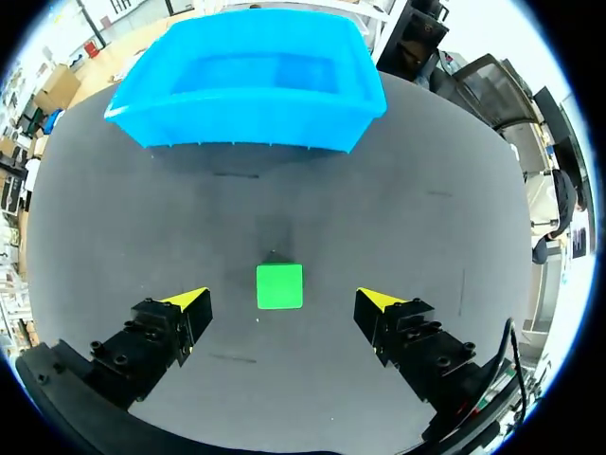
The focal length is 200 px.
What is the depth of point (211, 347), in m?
0.14
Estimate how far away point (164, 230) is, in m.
0.15
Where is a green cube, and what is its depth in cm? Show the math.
Position in the image: (278, 280)
Edges: (257, 286), (302, 286)
Size in the image = 302 - 257 = 45 px
True size: about 2.8 cm
Depth = focal length * true size / size in the image = 200 * 2.8 / 45 = 12.4 cm
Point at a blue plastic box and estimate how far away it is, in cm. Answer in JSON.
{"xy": [266, 76], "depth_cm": 18.1}
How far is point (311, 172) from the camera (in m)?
0.17
